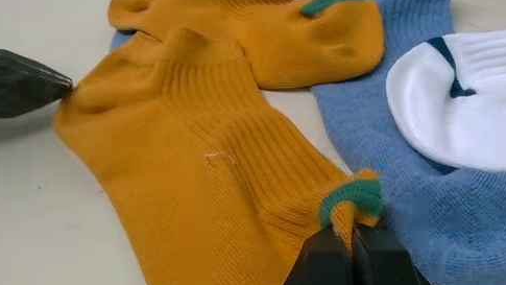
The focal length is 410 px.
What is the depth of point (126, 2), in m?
0.258
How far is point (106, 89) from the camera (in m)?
0.193
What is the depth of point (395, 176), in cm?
13.4
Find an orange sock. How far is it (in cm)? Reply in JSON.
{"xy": [218, 189], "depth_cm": 13.5}
